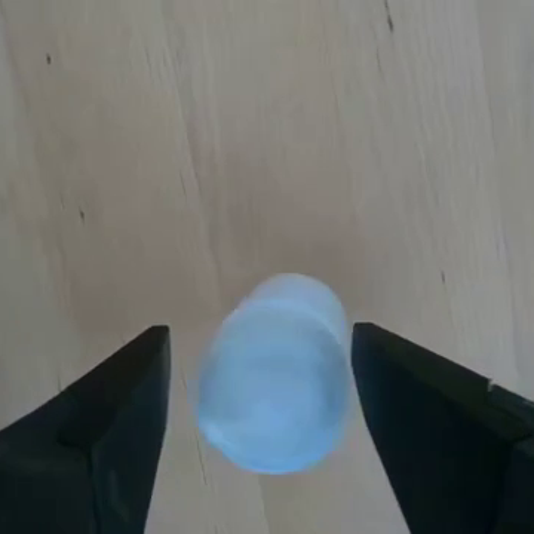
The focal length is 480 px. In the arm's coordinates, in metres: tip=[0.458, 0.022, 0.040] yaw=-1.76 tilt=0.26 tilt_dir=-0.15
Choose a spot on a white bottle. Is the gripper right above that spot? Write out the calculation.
White bottle: pixel (276, 368)
Spot straight below the gripper: (266, 347)
Gap right in the picture ≈ 0.001 m
Gap up in the picture ≈ 0.001 m
Picture right, in the arm's axes = (cos(yaw), sin(yaw)) = (cos(-1.76), sin(-1.76)) = (-0.188, -0.982)
Picture up, in the arm's axes = (-sin(yaw), cos(yaw)) = (0.982, -0.188)
Move = gap right × picture right + gap up × picture up = 0.001 × (-0.188, -0.982) + 0.001 × (0.982, -0.188) = (0.001, -0.001) m
Target = tip + move = (0.458, 0.022) + (0.001, -0.001) = (0.459, 0.021) m
Length of the move = √(0.001² + (-0.001)²) = 0.001 m
Lined up (within 0.02 m)? 0.001 < 0.02, so yes
